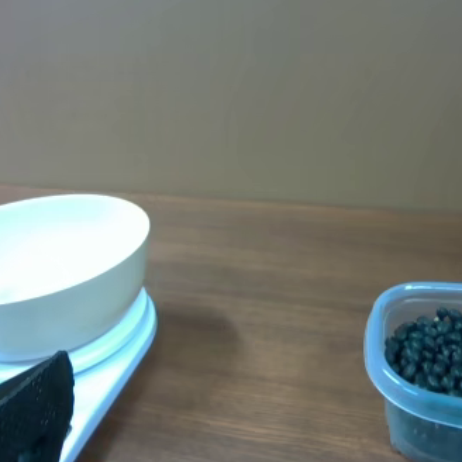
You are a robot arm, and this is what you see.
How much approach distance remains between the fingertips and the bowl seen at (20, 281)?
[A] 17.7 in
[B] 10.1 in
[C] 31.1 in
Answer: [B] 10.1 in
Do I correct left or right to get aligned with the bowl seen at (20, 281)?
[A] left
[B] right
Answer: [A] left
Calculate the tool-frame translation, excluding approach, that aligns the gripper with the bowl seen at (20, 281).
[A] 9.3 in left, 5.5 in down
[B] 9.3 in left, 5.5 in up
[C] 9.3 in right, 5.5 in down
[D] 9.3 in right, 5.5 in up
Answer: [A] 9.3 in left, 5.5 in down
